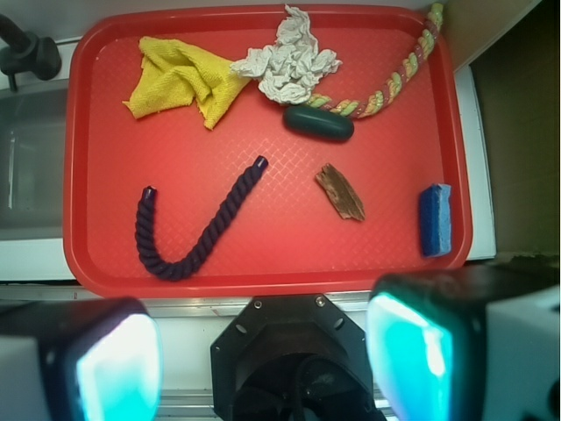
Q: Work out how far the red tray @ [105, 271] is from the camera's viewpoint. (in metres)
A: 0.283 m
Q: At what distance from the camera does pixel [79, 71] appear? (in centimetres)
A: 29.1 cm
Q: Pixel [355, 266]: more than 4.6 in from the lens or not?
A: yep
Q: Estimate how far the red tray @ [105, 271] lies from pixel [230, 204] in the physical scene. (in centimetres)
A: 14.3 cm
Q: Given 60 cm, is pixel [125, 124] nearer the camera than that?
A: yep
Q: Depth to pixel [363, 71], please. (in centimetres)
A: 30.0 cm
